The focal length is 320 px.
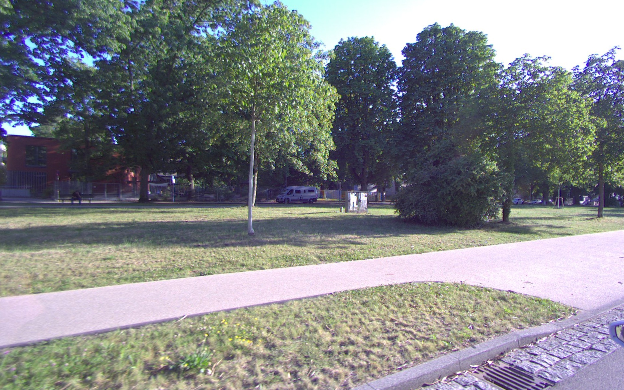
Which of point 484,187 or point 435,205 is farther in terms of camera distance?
point 435,205

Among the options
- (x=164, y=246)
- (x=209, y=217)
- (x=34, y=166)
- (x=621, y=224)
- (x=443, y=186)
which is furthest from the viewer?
(x=34, y=166)

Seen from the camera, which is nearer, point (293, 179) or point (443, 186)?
point (443, 186)

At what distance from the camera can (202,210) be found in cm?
1650

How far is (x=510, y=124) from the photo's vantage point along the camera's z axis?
44.0 feet

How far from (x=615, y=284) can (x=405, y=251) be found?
3811 millimetres

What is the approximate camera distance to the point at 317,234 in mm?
8540

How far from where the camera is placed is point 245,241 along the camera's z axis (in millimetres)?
7340

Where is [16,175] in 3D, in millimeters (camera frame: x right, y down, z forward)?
(-40860, -2812, 43905)

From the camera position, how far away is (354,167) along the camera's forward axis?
39504mm

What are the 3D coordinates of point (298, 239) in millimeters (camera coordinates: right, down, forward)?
(-391, 996, 7855)

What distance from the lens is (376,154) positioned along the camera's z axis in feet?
123

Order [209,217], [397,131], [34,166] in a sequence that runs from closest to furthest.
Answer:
[209,217] → [397,131] → [34,166]

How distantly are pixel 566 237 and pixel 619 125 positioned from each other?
11449 mm

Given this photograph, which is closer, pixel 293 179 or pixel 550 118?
pixel 550 118

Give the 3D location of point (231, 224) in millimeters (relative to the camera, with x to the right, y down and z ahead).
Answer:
(-2739, 874, 10571)

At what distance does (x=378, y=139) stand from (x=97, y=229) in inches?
1112

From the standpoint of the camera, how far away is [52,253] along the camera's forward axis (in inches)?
221

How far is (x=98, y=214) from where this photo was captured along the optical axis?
1299 cm

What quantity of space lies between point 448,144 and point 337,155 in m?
23.8

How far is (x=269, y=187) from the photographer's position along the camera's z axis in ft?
185

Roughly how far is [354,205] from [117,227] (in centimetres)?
1296

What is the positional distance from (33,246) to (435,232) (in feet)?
33.4
